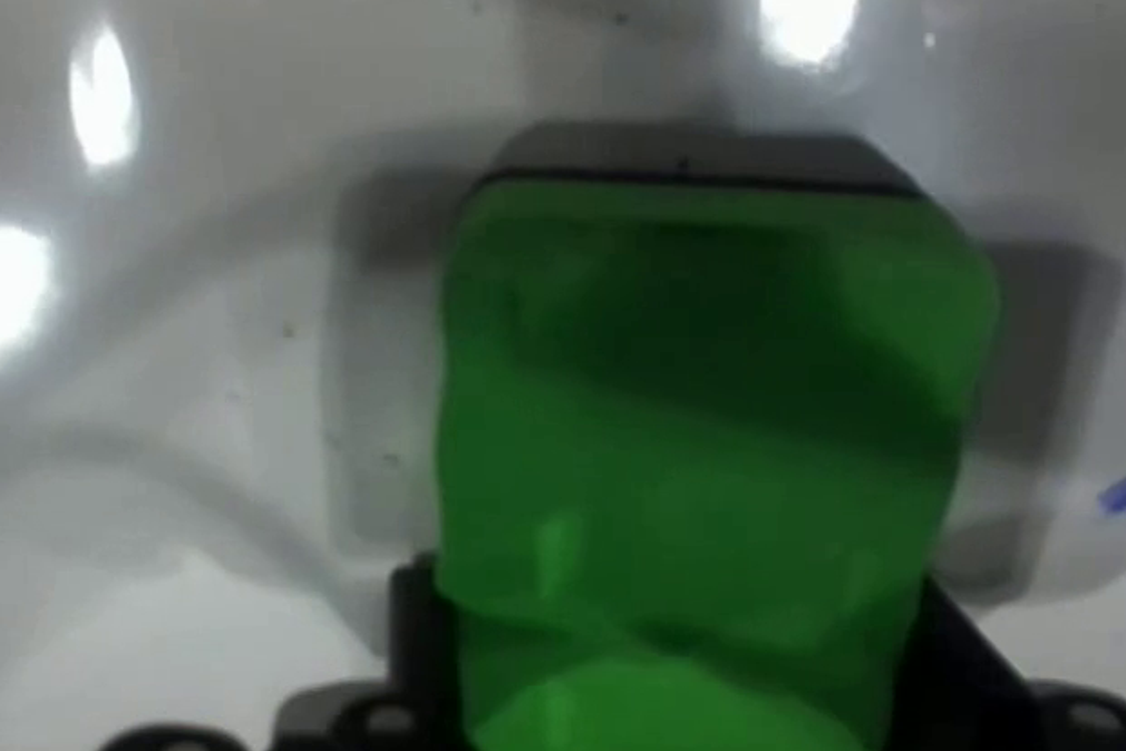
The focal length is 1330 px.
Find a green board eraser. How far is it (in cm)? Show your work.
Location: (708, 370)
Edges: (440, 545), (929, 568)
Span in the image = √((929 − 440)² + (568 − 545)²) = 490 px
True span ≈ 5.2 cm
Distance from the camera = focal length × true span / span in the image = 1330 × 5.2 / 490 = 14.1 cm
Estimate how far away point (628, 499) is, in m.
0.141
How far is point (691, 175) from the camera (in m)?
0.144
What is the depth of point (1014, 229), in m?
0.147
